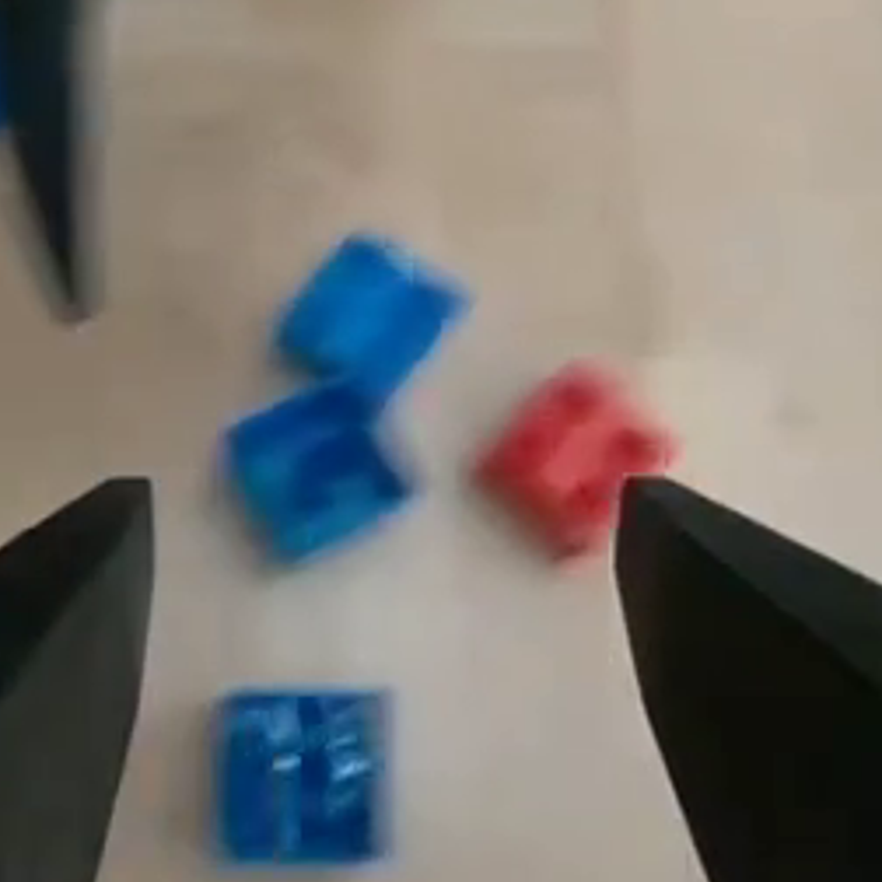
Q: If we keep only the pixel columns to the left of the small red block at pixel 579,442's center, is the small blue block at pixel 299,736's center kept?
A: Yes.
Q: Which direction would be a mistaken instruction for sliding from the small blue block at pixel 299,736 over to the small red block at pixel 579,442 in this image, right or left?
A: Left.
